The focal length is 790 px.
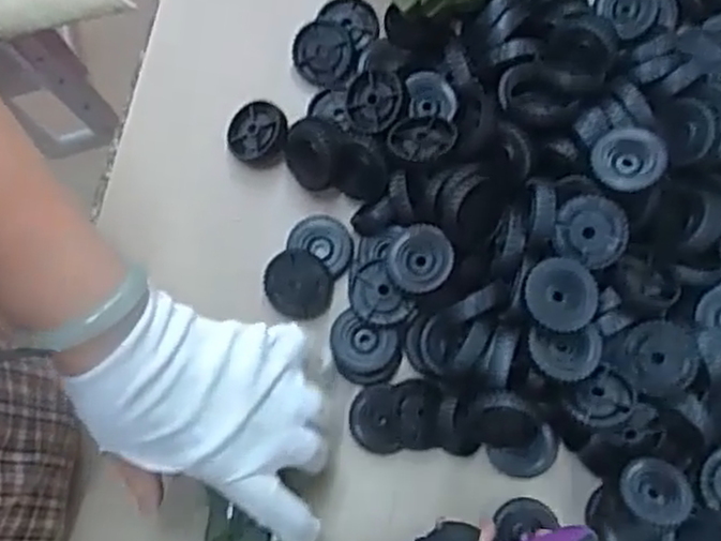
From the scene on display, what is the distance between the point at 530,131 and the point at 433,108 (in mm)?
72

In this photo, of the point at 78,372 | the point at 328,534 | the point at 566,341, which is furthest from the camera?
the point at 328,534

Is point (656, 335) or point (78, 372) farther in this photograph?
point (656, 335)

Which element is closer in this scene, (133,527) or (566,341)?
(566,341)

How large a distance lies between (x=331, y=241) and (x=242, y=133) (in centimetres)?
9.7

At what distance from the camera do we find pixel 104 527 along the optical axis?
0.526m

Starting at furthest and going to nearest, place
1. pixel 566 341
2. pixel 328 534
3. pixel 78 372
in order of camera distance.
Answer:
pixel 328 534
pixel 566 341
pixel 78 372

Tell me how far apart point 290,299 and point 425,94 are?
0.164 metres

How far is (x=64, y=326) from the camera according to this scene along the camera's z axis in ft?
1.211

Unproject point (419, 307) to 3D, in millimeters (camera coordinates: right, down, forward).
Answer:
(38, 24, 510)

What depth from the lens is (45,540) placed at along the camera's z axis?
0.453 metres

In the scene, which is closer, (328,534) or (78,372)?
(78,372)

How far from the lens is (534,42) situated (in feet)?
1.676

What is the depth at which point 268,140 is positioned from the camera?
0.543 metres

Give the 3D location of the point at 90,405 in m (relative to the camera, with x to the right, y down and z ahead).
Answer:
(-0.134, 0.067, 0.399)

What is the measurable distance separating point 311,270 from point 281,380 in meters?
0.105

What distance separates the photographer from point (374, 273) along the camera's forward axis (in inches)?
19.83

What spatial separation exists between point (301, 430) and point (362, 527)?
10.4cm

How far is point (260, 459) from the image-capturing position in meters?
0.422

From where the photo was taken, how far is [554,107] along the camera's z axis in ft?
1.567

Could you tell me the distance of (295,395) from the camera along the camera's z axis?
0.440 metres

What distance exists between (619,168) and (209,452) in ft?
0.931

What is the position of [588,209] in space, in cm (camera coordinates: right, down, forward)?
(13.5, -3.6, 46.5)
